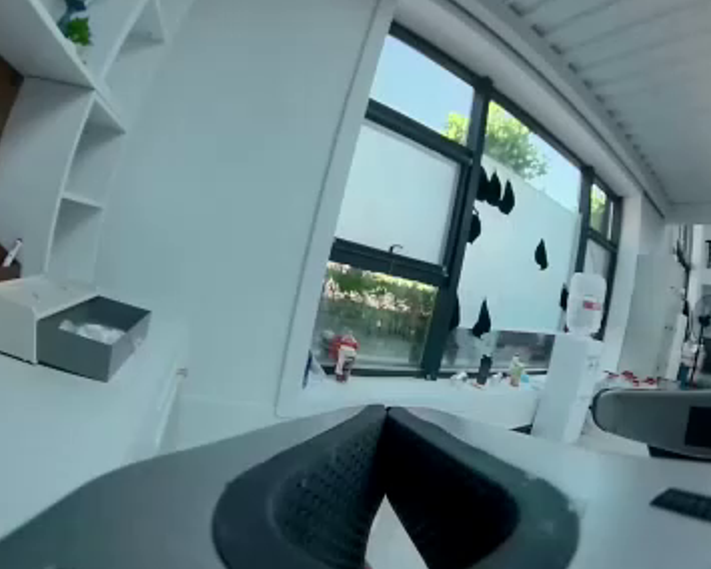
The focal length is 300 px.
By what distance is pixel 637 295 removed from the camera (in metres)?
2.781

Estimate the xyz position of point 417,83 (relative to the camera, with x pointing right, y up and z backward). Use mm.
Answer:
(385, 1299, -1676)

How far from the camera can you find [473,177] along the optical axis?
1.861 m

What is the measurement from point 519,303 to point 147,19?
2.824 meters

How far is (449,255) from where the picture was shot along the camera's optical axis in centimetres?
189.2

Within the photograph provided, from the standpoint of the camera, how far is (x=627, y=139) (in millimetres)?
2291

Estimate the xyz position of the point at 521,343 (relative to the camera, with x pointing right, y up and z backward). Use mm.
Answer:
(1457, -546, -2435)

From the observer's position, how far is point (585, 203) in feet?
8.526

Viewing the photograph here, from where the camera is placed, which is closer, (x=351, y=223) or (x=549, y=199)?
(x=351, y=223)

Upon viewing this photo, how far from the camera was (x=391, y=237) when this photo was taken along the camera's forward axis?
1.735 m

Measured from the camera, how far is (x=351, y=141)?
1253 mm

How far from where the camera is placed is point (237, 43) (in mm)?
959

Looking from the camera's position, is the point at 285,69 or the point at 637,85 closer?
the point at 285,69

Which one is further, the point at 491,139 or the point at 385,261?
the point at 491,139

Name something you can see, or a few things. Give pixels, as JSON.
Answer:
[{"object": "box", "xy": [95, 337]}]

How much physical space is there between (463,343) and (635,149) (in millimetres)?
3057

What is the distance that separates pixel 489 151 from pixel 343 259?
141.3 centimetres

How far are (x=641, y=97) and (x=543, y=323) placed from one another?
229.7 cm
